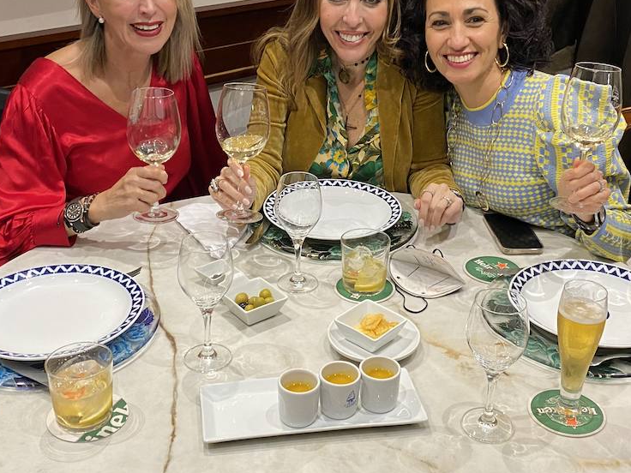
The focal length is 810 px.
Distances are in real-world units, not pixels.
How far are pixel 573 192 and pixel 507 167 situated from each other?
301 mm

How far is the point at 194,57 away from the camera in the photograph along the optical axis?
7.12ft

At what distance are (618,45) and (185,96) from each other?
143 cm

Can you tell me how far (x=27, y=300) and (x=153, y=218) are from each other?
1.38ft

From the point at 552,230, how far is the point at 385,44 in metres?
0.66

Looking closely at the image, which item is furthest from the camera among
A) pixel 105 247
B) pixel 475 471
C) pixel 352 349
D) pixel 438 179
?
pixel 438 179

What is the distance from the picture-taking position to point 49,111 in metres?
1.93

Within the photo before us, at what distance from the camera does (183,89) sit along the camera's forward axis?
2.17 metres

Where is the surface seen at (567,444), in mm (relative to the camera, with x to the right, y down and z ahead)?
(361, 296, 1171)

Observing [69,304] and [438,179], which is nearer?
[69,304]

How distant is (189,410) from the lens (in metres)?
1.23

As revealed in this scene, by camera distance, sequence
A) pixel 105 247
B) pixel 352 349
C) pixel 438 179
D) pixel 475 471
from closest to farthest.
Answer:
1. pixel 475 471
2. pixel 352 349
3. pixel 105 247
4. pixel 438 179

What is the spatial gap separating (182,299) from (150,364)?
0.67 ft

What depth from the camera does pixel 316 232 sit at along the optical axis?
1.71 metres

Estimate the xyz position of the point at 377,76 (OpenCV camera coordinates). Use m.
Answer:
(0.16, -0.42, 2.10)

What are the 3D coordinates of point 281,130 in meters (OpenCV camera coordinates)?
(-0.09, -0.28, 2.12)

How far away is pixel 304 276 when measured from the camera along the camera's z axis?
1.58 metres

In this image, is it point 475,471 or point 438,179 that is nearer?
point 475,471

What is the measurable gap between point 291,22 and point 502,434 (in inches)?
51.1

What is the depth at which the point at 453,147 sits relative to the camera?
2.03 meters

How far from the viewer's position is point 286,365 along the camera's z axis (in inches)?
52.4

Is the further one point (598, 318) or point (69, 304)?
point (69, 304)

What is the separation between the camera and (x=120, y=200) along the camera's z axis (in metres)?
1.68
